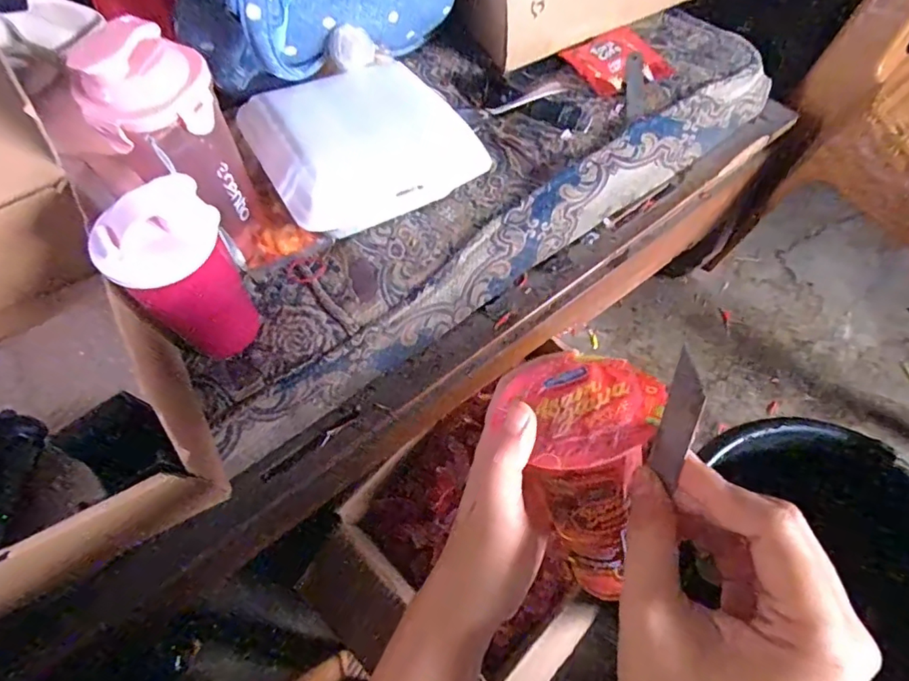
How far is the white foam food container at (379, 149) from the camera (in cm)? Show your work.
Edge pixels: (269, 181), (452, 107)
Physical size ≈ 18.6 cm
Apparent size = √((452 − 269)² + (181 − 107)²) = 197 px
Focal length ≈ 520 px
Distance = focal length × physical size / apparent size = 520 × 18.6 / 197 = 49.1 cm
